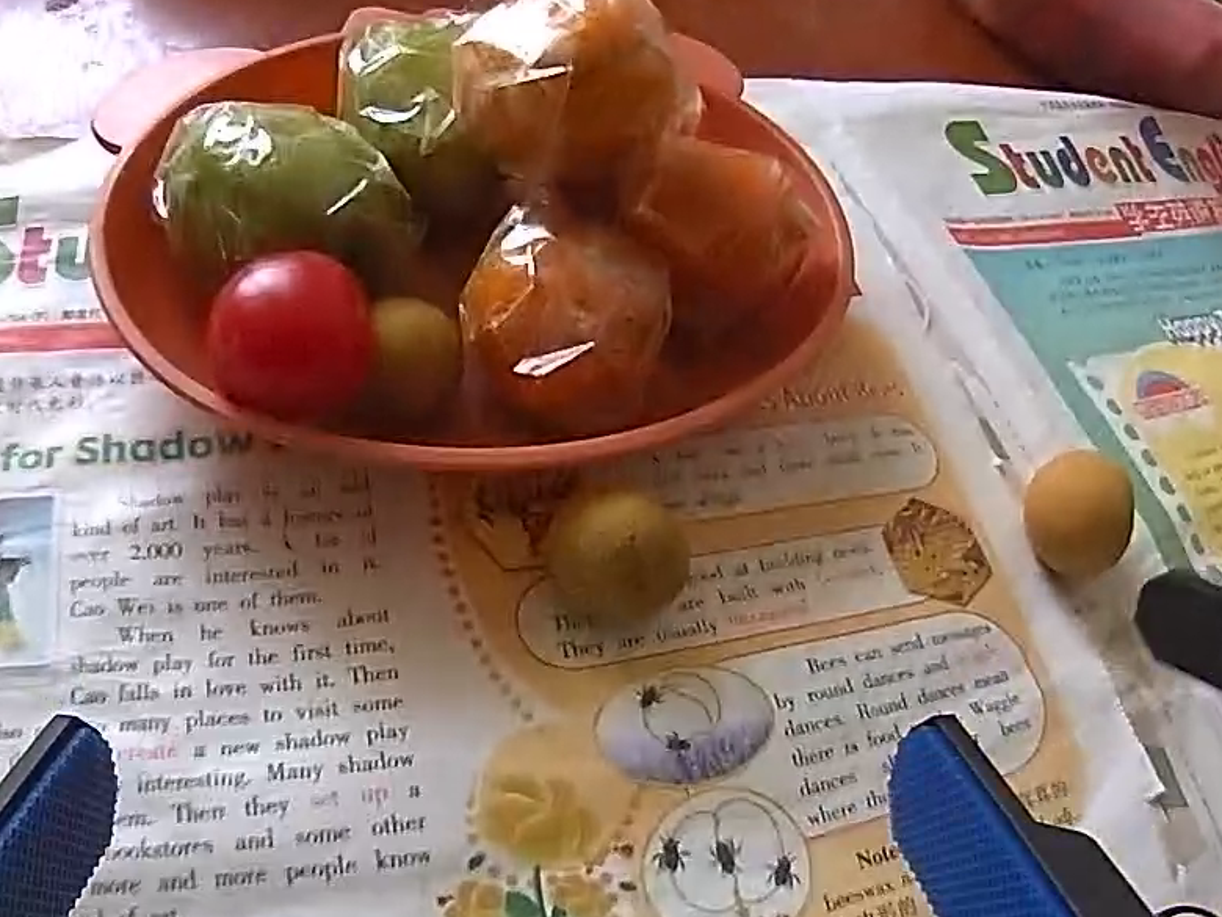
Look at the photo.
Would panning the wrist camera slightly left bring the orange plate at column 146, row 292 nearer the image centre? yes
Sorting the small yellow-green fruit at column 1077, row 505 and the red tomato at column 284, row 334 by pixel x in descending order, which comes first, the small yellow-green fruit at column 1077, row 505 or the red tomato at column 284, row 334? the small yellow-green fruit
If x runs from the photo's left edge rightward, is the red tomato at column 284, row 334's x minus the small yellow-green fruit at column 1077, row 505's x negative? yes
